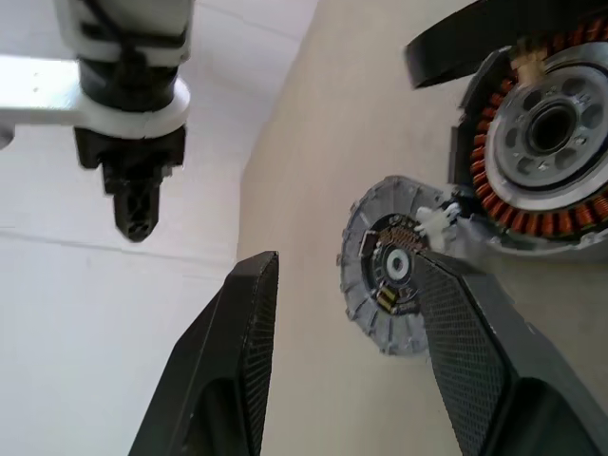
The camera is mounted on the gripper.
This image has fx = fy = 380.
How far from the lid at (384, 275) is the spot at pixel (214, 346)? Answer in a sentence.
The estimated distance from the lid at (384, 275) to the spot at pixel (214, 346) is 14.6 centimeters.

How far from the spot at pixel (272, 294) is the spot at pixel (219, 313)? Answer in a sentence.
The estimated distance from the spot at pixel (272, 294) to the spot at pixel (219, 313) is 2.3 centimeters.

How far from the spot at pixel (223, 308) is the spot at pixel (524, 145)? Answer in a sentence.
The estimated distance from the spot at pixel (223, 308) to the spot at pixel (524, 145) is 12.3 centimeters.

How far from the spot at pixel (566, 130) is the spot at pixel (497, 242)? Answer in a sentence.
The estimated distance from the spot at pixel (566, 130) to the spot at pixel (497, 242) is 4.4 centimeters.

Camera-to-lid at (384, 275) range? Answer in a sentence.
Looking through the camera, the lid at (384, 275) is about 19.8 centimeters away.

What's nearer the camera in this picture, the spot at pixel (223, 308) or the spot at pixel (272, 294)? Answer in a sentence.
Of the spot at pixel (272, 294) and the spot at pixel (223, 308), the one nearer the lens is the spot at pixel (223, 308).

